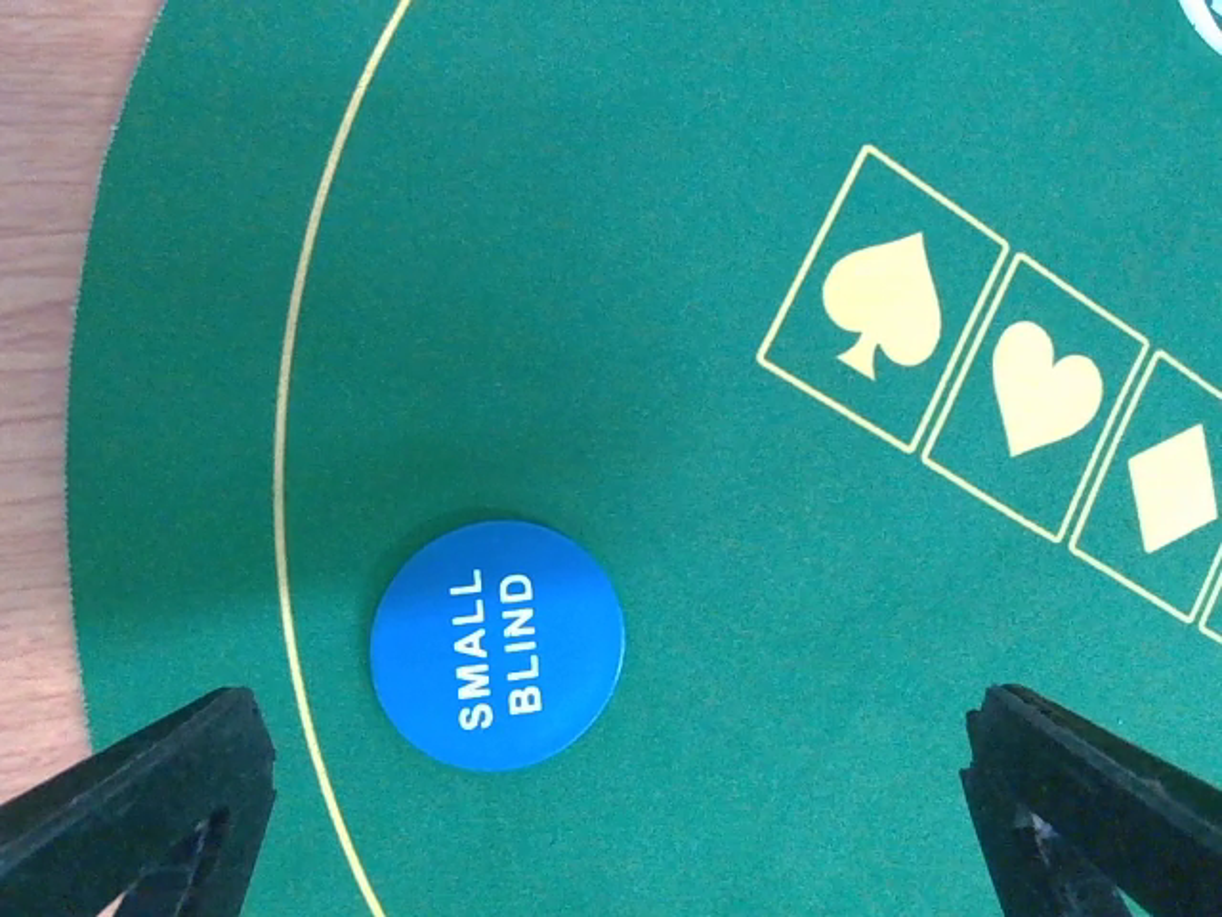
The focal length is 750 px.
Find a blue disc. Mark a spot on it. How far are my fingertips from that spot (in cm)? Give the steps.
Where the fingertips would meet: at (615, 734), depth ≈ 9.5 cm
Blue disc: at (499, 625), depth ≈ 14.4 cm
Ahead = object depth − fingertip depth = 14.4 − 9.5 = 4.9 cm
Right of the fingertips ≈ -2.2 cm
Down from the fingertips ≈ -0.3 cm
Total distance = √(ahead² + right² + down²) = √(4.9² + (-2.2)² + (-0.3)²) = 5.4 cm
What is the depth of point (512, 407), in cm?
14.8
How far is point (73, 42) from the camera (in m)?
0.132
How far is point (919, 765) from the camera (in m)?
0.169
